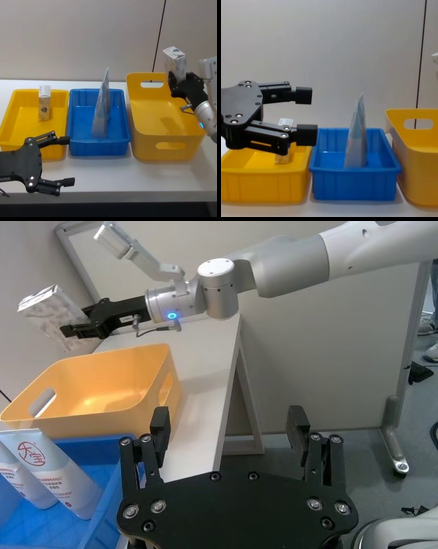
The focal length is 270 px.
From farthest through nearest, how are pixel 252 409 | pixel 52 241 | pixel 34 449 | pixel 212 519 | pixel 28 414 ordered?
pixel 252 409, pixel 52 241, pixel 28 414, pixel 34 449, pixel 212 519

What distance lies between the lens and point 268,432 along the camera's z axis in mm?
1248

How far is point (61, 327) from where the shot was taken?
0.445 metres

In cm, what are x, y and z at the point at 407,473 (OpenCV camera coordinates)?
(77.1, 35.9, 108.6)

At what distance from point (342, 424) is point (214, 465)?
85.9cm

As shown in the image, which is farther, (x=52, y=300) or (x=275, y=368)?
(x=275, y=368)

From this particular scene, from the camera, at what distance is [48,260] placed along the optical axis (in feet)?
2.552

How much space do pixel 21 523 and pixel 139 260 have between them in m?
0.483

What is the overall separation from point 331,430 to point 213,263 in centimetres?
97.8

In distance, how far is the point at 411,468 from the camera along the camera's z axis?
110.3 cm

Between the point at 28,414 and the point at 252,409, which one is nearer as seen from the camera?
the point at 28,414

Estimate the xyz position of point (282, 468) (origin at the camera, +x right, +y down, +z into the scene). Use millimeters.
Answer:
(295, 377, 1227)

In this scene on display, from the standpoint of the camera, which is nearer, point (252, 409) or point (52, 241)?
point (52, 241)

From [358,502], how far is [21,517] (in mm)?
1079

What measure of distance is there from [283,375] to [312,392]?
0.482 feet

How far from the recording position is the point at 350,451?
4.011ft

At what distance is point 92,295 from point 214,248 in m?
0.451

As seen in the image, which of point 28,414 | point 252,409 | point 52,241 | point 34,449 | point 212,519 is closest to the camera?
point 212,519

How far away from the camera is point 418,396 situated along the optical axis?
4.676 feet

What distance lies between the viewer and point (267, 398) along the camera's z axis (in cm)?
109.6

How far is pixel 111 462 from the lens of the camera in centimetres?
52.3

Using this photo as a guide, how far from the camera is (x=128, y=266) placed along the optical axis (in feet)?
2.719

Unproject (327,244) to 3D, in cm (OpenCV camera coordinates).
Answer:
(15.9, -20.8, 39.0)
